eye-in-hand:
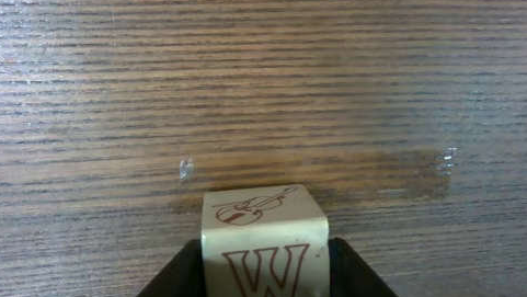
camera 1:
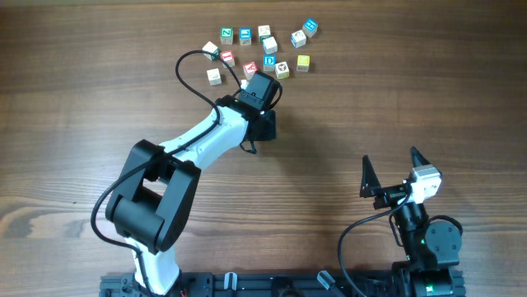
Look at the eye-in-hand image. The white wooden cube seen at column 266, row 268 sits eight centimetres from the camera.
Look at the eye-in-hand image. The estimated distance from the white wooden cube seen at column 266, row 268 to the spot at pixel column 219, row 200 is three centimetres.
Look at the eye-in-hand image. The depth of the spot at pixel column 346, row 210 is twelve centimetres.
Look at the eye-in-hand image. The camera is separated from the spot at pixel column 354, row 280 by seven centimetres.
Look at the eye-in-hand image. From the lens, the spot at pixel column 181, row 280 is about seven centimetres away.
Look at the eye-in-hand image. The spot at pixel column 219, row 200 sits ten centimetres from the camera.
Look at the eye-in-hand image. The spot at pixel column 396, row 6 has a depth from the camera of eleven centimetres.
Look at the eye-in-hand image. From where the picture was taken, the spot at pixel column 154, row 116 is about eleven centimetres away.
